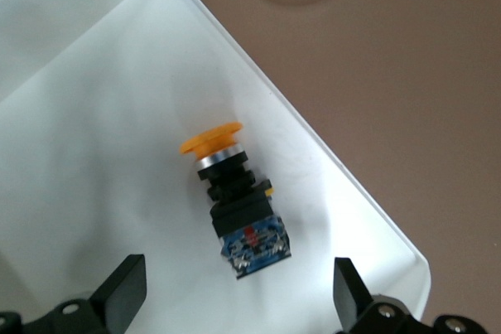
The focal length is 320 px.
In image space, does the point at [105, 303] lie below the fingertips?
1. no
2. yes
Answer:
2
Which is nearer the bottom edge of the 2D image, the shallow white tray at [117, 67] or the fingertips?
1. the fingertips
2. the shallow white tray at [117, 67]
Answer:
1
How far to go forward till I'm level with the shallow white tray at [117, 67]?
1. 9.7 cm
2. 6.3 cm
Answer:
2
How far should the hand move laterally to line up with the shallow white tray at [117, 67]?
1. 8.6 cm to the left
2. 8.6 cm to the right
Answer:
1
